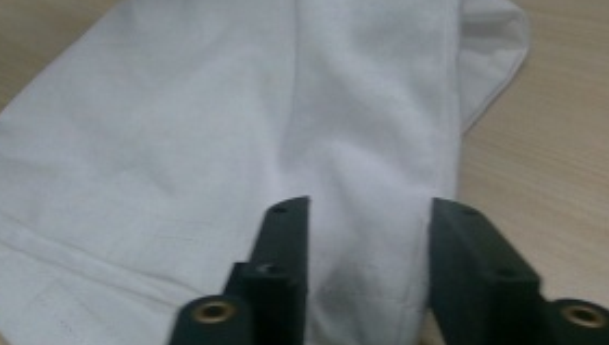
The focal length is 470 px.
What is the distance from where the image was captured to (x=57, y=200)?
164 mm

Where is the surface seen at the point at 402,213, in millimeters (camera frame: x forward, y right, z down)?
(105, 22, 9)

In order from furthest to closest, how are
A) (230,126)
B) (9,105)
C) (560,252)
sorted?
(9,105), (230,126), (560,252)

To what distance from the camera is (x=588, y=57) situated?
0.539ft

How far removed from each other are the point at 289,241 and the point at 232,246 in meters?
0.057

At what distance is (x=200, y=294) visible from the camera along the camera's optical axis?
0.406 ft

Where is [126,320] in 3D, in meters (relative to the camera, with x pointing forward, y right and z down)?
(0.127, -0.048, 0.040)

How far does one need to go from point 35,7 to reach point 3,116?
0.334 ft

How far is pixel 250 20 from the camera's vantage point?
17.9 centimetres

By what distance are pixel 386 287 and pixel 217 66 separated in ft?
0.362

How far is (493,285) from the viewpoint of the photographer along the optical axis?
66mm

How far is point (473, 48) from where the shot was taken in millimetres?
177

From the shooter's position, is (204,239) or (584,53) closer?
(204,239)

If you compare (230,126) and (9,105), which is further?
(9,105)

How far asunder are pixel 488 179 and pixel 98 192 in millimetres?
127

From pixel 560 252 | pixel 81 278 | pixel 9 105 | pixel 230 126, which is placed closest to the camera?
pixel 560 252

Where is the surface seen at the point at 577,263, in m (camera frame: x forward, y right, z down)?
(0.115, 0.069, 0.023)

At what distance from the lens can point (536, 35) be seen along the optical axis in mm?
177

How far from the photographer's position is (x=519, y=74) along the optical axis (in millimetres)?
164

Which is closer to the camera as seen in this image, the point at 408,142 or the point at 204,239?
the point at 408,142

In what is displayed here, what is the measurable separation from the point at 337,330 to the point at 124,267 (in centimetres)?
7.4

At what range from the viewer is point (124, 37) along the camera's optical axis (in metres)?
0.202

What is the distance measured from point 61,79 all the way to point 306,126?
0.114 metres
